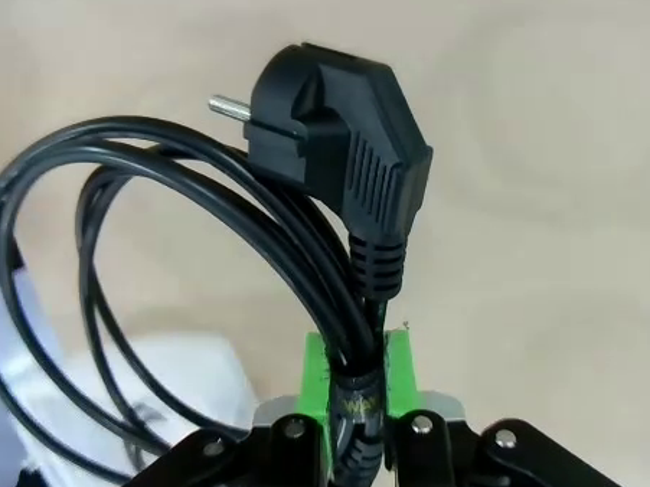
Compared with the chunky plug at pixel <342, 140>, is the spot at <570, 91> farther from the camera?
Yes
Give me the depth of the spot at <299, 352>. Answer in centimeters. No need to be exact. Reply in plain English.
Along the camera's viewing axis, the spot at <299, 352> is 42 cm out.
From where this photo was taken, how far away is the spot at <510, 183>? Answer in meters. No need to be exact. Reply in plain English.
The spot at <510, 183> sits 0.32 m from the camera.
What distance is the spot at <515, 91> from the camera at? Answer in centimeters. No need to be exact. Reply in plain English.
The depth of the spot at <515, 91> is 30 cm.
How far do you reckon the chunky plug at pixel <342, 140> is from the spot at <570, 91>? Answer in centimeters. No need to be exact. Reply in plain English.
The actual distance between the chunky plug at pixel <342, 140> and the spot at <570, 91> is close to 25 cm.
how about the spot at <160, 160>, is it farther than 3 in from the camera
Yes
